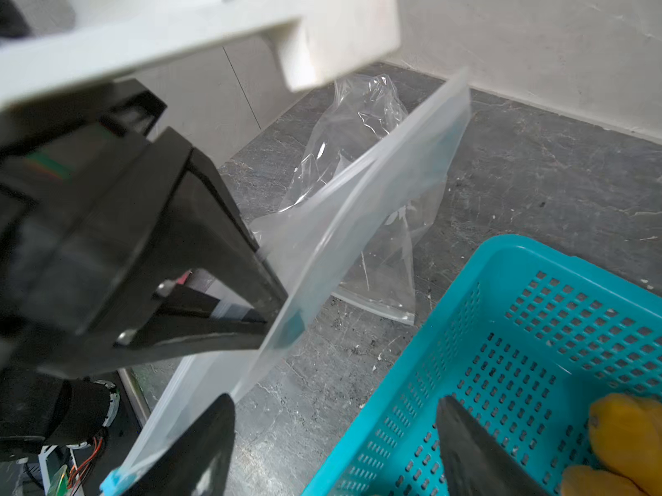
Looking at the image, how far left or right of the fingertips is the basket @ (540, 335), in millimetres? Answer in a sentence.
Measured left/right from the fingertips, the basket sits 201 millimetres right.
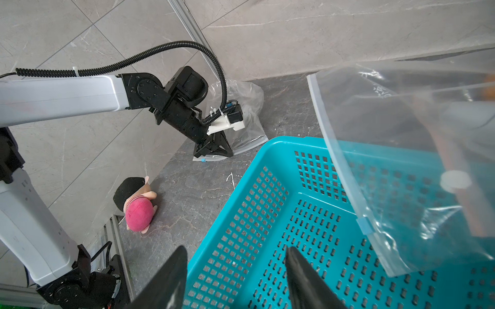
Looking at the image, how far left or right of the fingertips is the teal basket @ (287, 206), in millimetres? Answer in a sentence.
Measured left/right from the fingertips, the teal basket sits 86 millimetres right.
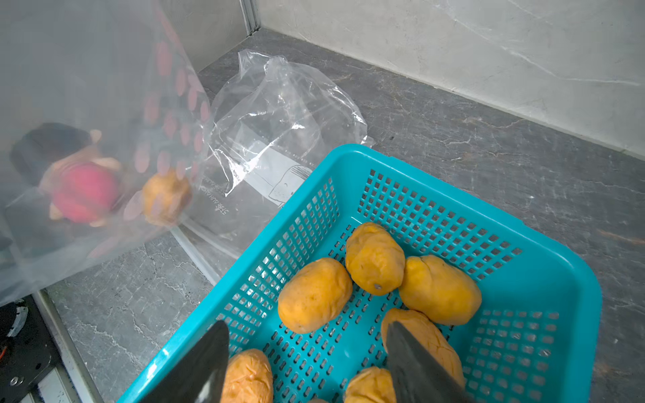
Looking at the image, how far left or right of the fingertips is the teal basket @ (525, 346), in millimetres? Answer in a sentence.
Measured left/right from the fingertips, the teal basket sits 187 millimetres right.
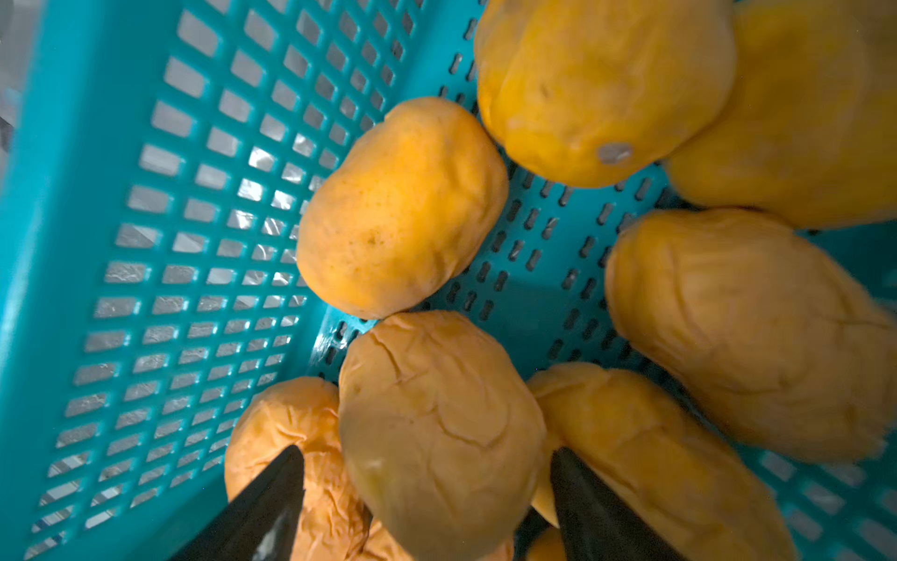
Looking at the image, how far left or right of the fingertips is the teal basket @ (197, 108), in millimetres? Answer in a sentence.
Measured left/right from the fingertips, the teal basket sits 63 millimetres left.
